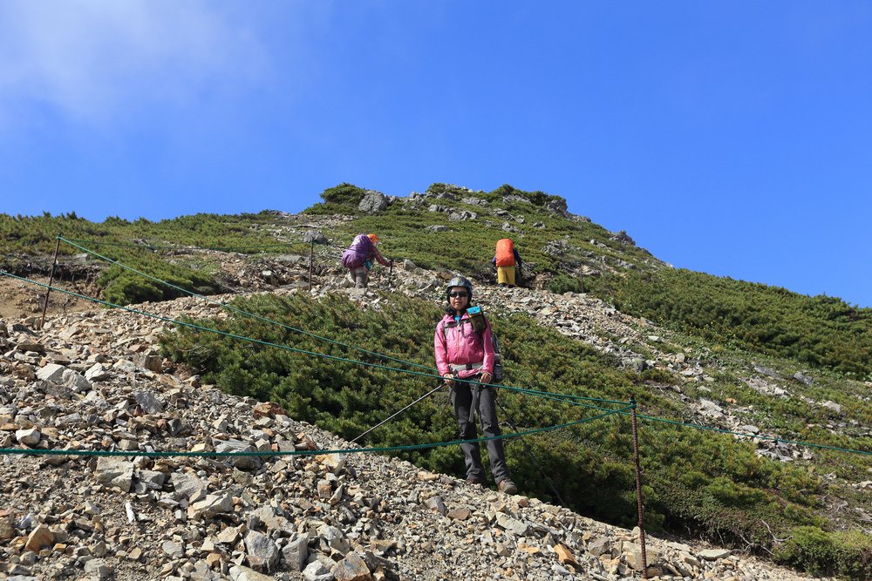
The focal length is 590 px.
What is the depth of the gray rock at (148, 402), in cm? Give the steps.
Edges: (137, 390), (158, 413)
Real size ≈ 38.7 cm
Size in pixels = √((158 - 137)² + (413 - 390)²) = 31 px
Distance = focal length × real size / size in pixels = 590 × 38.7 / 31 = 736.5 cm
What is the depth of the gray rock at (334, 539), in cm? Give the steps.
Edges: (322, 525), (348, 551)
Real size ≈ 35.3 cm
Size in pixels = √((348 - 322)² + (551 - 525)²) = 37 px
Distance = focal length × real size / size in pixels = 590 × 35.3 / 37 = 562.9 cm
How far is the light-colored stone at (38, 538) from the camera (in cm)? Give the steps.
Edges: (26, 541), (54, 541)
Real size ≈ 22.6 cm
Size in pixels = 54 - 26 = 28 px
Distance = focal length × real size / size in pixels = 590 × 22.6 / 28 = 476.2 cm
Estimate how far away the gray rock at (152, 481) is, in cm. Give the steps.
Edges: (137, 479), (165, 479)
Real size ≈ 27.9 cm
Size in pixels = 165 - 137 = 28 px
Distance = focal length × real size / size in pixels = 590 × 27.9 / 28 = 587.9 cm
